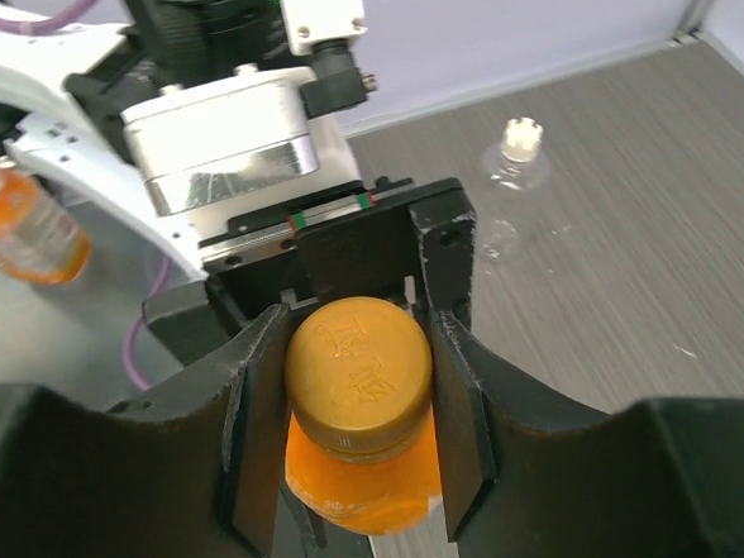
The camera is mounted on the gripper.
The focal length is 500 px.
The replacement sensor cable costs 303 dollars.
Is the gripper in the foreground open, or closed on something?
Closed on a bottle
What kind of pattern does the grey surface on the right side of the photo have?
It has fine streaks that look like wood grain.
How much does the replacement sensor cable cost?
303 dollars
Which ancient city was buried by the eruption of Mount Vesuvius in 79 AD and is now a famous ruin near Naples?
Pompeii
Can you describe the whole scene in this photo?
Dark gripper fingers in the foreground hold a bottle with an orange cap above a grey surface. Behind it are white and black pieces of robotic equipment and a clear bottle with a pale cap. Another container with orange on it is blurred at the left edge, near a purple cable.
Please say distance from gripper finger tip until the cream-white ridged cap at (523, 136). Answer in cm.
35.1 cm
